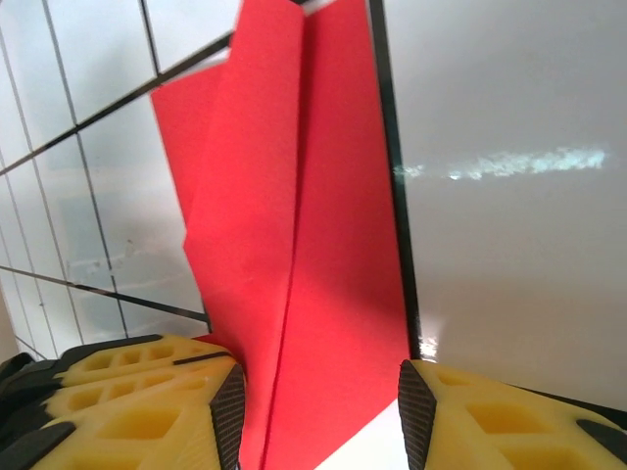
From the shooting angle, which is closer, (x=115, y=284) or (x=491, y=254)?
(x=491, y=254)

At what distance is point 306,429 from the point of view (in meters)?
0.14

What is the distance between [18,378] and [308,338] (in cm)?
11.5

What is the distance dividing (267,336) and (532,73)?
109 millimetres

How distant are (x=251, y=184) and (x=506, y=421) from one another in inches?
3.67

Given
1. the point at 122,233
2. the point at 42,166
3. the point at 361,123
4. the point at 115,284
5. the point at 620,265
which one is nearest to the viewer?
the point at 620,265

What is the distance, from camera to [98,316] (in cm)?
27.0

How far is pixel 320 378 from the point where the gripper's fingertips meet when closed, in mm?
36

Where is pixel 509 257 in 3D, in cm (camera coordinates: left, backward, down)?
(-4.1, -8.1, 0.4)

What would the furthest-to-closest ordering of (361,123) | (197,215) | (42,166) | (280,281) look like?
1. (42,166)
2. (197,215)
3. (280,281)
4. (361,123)

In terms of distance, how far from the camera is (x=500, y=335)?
0.281 feet

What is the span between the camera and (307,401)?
13.5 cm

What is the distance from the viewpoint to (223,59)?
0.409 ft

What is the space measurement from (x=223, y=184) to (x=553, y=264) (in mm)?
100

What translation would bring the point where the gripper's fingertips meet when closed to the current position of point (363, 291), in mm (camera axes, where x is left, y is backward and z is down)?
(-12, -15, -20)

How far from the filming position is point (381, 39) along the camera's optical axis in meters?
0.09

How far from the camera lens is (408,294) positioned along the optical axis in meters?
0.10

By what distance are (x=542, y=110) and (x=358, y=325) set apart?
70mm

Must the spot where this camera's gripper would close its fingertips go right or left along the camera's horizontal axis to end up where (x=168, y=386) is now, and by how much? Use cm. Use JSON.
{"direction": "left", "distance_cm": 3.1}

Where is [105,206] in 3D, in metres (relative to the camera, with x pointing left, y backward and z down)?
(0.117, -0.216, -0.019)

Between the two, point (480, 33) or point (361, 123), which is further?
point (361, 123)

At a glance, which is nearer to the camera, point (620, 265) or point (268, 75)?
point (620, 265)

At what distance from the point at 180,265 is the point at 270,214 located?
72 mm

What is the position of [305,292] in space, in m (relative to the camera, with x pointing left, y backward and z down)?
(0.003, -0.123, 0.017)

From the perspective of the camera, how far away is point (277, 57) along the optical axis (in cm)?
10.5

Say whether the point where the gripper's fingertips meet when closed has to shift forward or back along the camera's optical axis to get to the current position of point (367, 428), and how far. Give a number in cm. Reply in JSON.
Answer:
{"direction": "forward", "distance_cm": 2.7}

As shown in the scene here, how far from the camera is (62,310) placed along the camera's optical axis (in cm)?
33.2
